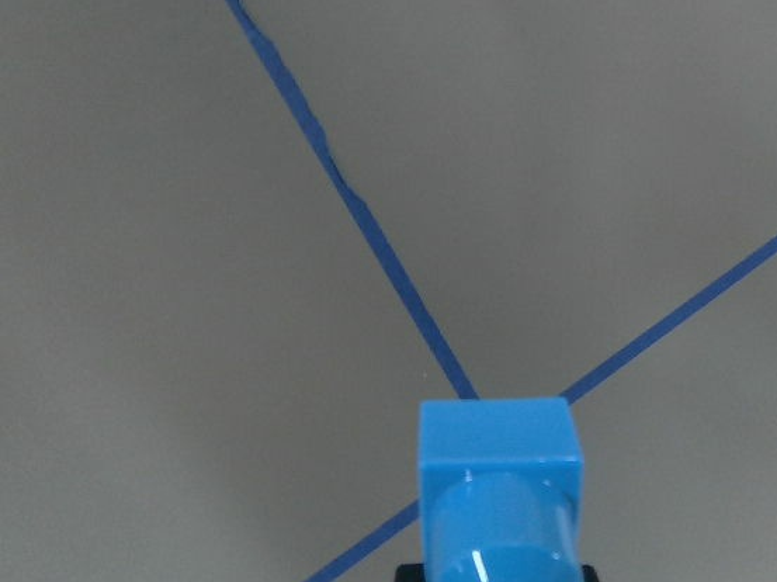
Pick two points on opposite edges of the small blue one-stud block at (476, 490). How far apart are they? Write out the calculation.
Physical size ≈ 3.5 cm
Endpoints: (420, 490), (580, 490)
Size in pixels = 580 - 420 = 160 px
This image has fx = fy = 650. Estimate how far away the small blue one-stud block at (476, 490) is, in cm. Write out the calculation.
Depth = focal length · physical size / size in pixels = 650 · 3.5 / 160 = 14.2 cm
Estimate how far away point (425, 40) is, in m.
0.348
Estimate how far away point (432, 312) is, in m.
0.363
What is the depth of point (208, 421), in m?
0.332
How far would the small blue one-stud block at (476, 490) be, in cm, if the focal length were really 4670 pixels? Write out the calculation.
Depth = focal length · physical size / size in pixels = 4670 · 3.5 / 160 = 102.2 cm
